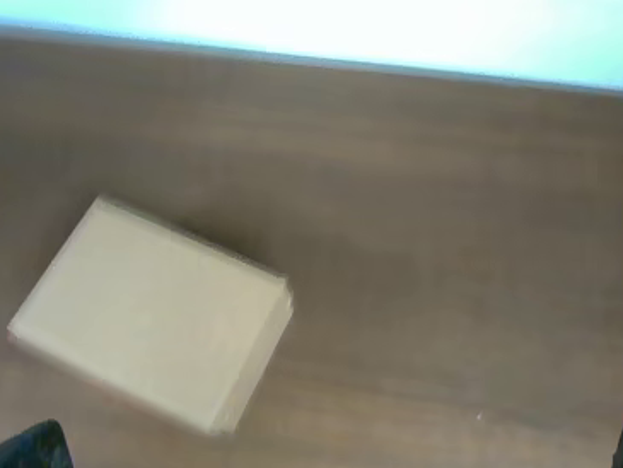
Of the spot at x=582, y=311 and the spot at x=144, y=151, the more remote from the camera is the spot at x=144, y=151.
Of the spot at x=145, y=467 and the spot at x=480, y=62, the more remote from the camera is the spot at x=480, y=62.
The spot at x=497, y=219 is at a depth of 61.4 cm.
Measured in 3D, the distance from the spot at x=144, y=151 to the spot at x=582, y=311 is 52.7 cm.
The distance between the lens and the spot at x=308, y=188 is 64.1 cm.
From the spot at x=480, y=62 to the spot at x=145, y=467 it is 59.1 cm.
